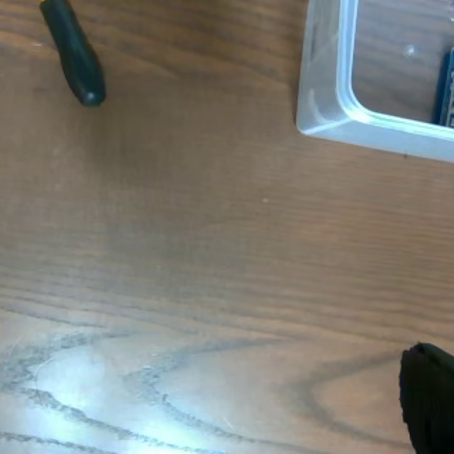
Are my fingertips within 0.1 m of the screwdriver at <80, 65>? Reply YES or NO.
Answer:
NO.
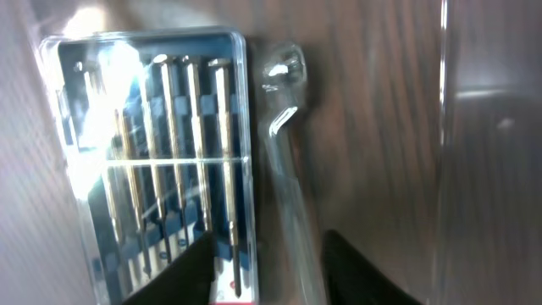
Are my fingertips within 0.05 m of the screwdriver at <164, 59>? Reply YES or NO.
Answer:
NO.
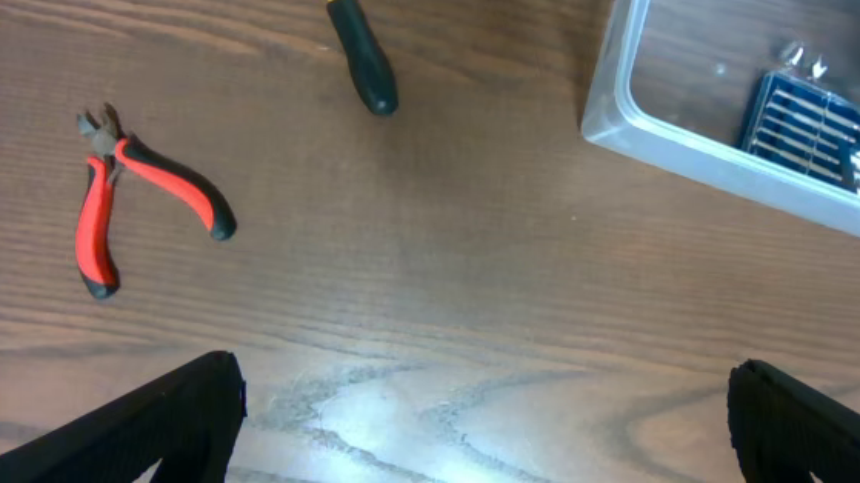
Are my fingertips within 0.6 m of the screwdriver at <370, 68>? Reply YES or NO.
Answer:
YES.
